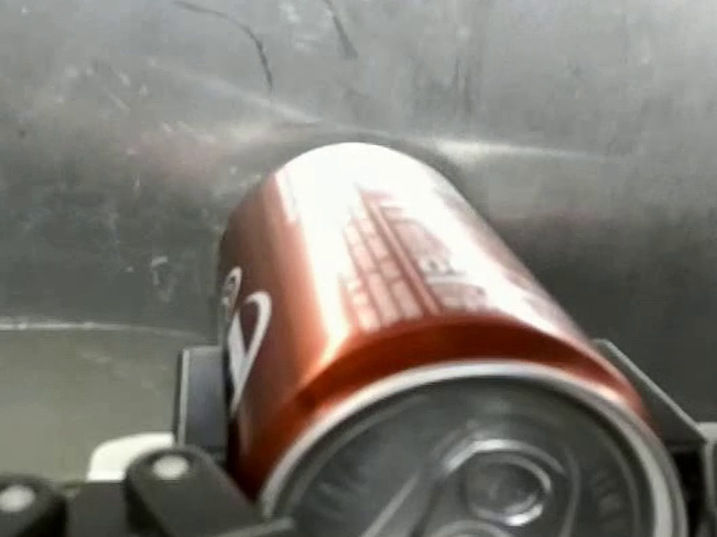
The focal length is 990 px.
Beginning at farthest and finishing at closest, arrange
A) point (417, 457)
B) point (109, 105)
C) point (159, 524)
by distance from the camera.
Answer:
point (109, 105) → point (417, 457) → point (159, 524)

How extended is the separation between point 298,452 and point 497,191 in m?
0.109

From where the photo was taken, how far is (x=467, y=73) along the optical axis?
214 mm

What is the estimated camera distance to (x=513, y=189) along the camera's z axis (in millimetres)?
223

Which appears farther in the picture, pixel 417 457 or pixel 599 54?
pixel 599 54

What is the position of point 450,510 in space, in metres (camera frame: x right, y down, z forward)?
(0.012, 0.033, 0.137)

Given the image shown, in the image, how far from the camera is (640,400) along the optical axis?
0.136 metres

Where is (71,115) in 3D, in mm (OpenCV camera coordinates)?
(-61, -33, 206)

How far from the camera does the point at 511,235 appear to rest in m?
0.226

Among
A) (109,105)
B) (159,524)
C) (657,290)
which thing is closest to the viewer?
(159,524)

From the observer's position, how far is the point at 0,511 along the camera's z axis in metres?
0.107

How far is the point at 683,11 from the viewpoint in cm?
21.5

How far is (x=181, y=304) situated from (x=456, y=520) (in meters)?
0.104

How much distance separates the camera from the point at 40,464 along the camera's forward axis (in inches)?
9.14

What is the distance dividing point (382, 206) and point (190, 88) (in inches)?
2.30

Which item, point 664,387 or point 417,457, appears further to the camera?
point 664,387

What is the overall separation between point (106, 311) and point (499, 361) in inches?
4.65

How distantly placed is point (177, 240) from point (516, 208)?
0.075 meters

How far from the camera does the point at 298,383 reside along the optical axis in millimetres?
132

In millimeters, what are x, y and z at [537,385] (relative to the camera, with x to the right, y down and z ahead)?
(22, 15, 131)

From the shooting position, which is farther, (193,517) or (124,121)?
(124,121)

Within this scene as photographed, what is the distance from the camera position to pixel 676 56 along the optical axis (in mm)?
218
